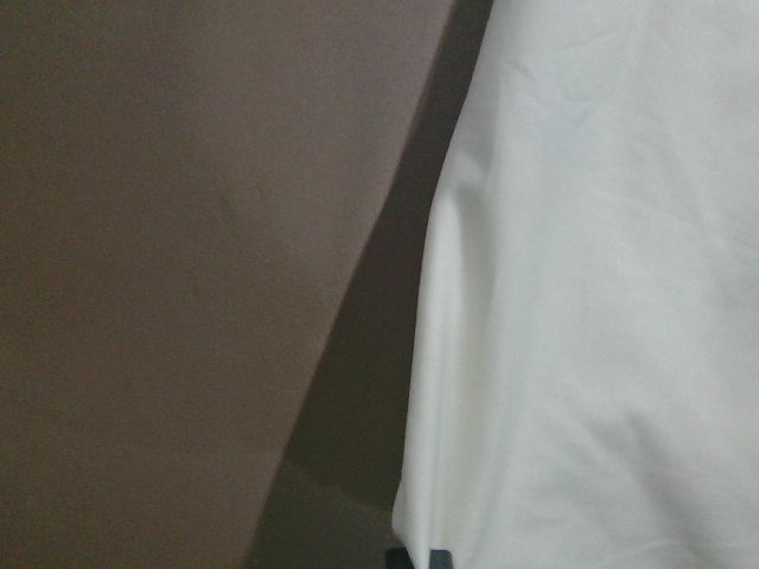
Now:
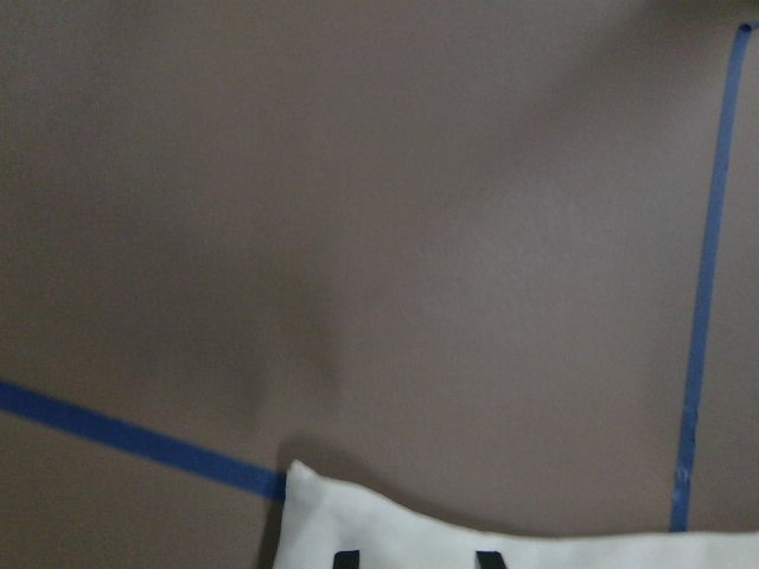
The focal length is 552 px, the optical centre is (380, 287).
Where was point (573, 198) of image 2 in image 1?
out of view
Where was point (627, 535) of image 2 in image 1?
out of view
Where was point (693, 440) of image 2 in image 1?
out of view
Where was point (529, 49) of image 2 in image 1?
out of view
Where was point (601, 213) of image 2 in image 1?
out of view
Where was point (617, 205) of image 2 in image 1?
out of view
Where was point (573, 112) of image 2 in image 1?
out of view
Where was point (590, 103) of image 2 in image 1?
out of view
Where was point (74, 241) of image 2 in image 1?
out of view
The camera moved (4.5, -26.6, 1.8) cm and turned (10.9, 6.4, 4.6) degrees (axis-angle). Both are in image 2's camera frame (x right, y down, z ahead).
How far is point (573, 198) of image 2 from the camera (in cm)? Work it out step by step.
Match in image 1: out of view, so can't triangulate
Depth ≈ 29.6 cm
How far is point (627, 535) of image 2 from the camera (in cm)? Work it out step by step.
Match in image 1: out of view, so can't triangulate
Depth ≈ 26.3 cm
